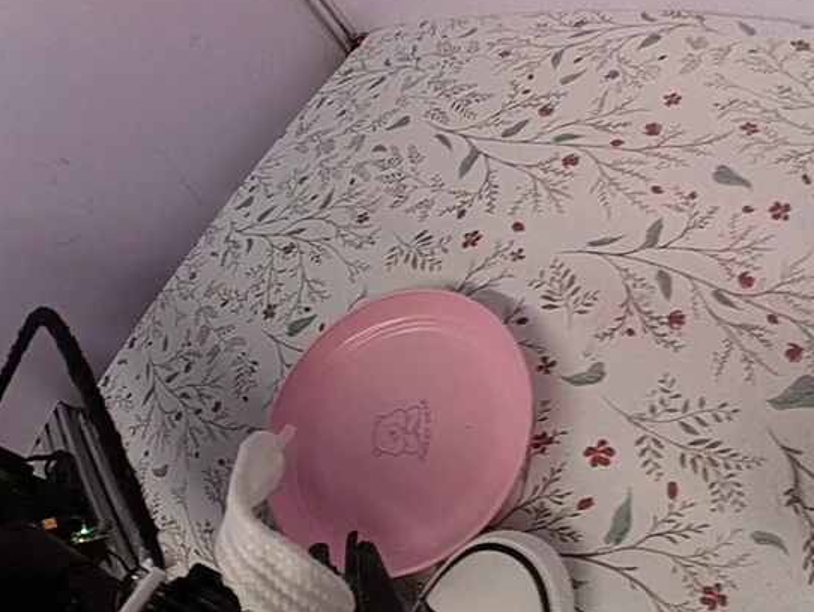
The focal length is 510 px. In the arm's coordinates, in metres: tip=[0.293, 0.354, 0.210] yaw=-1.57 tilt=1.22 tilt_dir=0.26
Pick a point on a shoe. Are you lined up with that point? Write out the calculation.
Shoe: pixel (499, 603)
Where the gripper would land if lowered straight down: (543, 597)
Gap right in the image ≈ -0.022 m
Gap up in the image ≈ 0.001 m
Image right, in the arm's axes = (cos(yaw), sin(yaw)) = (cos(-1.57), sin(-1.57)) = (0.001, -1.000)
Image up, in the arm's axes = (-sin(yaw), cos(yaw)) = (1.000, 0.001)
Move = gap right × image right + gap up × image up = -0.022 × (0.001, -1.000) + 0.001 × (1.000, 0.001) = (0.001, 0.022) m
Goal = tip + move = (0.293, 0.354) + (0.001, 0.022) = (0.294, 0.376) m
Length of the move = √(0.001² + 0.022²) = 0.022 m
Lined up (within 0.02 m)? 0.022 ≥ 0.02, so no
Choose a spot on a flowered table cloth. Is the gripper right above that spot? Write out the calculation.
Flowered table cloth: pixel (595, 173)
Where the gripper would land if lowered straight down: (543, 597)
Gap right in the image ≈ 0.106 m
Gap up in the image ≈ 0.276 m
Image right, in the arm's axes = (cos(yaw), sin(yaw)) = (cos(-1.57), sin(-1.57)) = (0.001, -1.000)
Image up, in the arm's axes = (-sin(yaw), cos(yaw)) = (1.000, 0.001)
Move = gap right × image right + gap up × image up = 0.106 × (0.001, -1.000) + 0.276 × (1.000, 0.001) = (0.276, -0.106) m
Goal = tip + move = (0.293, 0.354) + (0.276, -0.106) = (0.569, 0.248) m
Length of the move = √(0.276² + (-0.106)²) = 0.296 m
Lined up (within 0.02 m)? 0.296 ≥ 0.02, so no
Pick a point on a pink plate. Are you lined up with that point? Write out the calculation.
Pink plate: pixel (409, 400)
Where the gripper would land if lowered straight down: (543, 597)
Gap right in the image ≈ -0.074 m
Gap up in the image ≈ 0.146 m
Image right, in the arm's axes = (cos(yaw), sin(yaw)) = (cos(-1.57), sin(-1.57)) = (0.001, -1.000)
Image up, in the arm's axes = (-sin(yaw), cos(yaw)) = (1.000, 0.001)
Move = gap right × image right + gap up × image up = -0.074 × (0.001, -1.000) + 0.146 × (1.000, 0.001) = (0.146, 0.074) m
Goal = tip + move = (0.293, 0.354) + (0.146, 0.074) = (0.439, 0.428) m
Length of the move = √(0.146² + 0.074²) = 0.164 m
Lined up (within 0.02 m)? 0.164 ≥ 0.02, so no
